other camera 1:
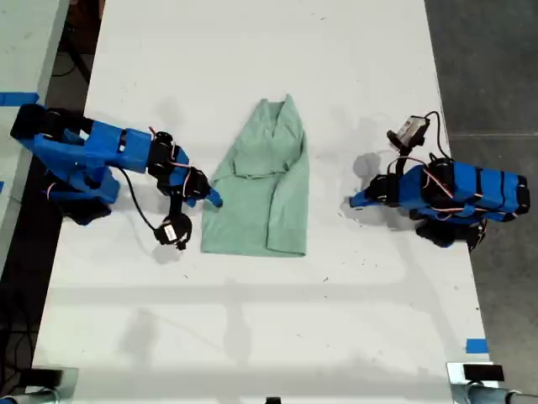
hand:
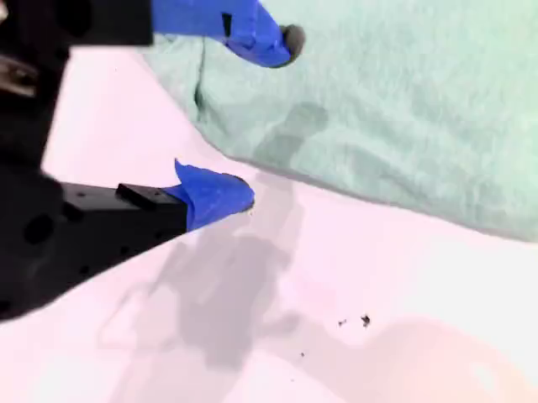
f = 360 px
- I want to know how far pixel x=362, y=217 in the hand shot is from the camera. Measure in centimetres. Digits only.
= 13.9
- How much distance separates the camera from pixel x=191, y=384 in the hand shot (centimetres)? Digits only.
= 15.0
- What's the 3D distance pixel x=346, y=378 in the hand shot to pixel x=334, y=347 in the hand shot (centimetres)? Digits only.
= 1.1
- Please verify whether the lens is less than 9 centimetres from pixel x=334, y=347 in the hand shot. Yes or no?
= No
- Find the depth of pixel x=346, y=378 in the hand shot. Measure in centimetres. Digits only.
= 12.7
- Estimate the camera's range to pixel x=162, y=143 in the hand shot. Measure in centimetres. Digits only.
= 20.2
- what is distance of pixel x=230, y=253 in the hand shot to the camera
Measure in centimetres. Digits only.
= 15.9
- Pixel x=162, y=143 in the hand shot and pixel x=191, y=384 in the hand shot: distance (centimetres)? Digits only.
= 13.1
